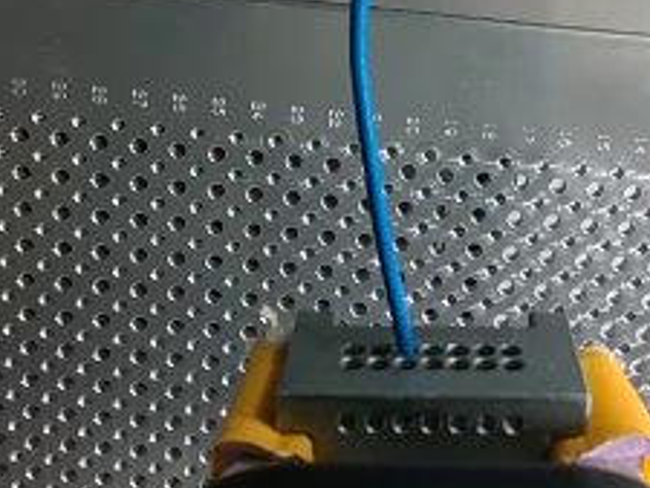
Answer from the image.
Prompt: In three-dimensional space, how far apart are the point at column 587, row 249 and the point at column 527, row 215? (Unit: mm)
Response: Approximately 39 mm.

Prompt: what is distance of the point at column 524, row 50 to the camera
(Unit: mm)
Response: Approximately 428 mm.

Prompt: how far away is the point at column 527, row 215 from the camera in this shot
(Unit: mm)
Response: Approximately 455 mm.

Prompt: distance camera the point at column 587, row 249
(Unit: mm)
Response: Approximately 458 mm.

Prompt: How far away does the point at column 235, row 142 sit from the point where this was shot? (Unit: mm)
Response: Approximately 459 mm.

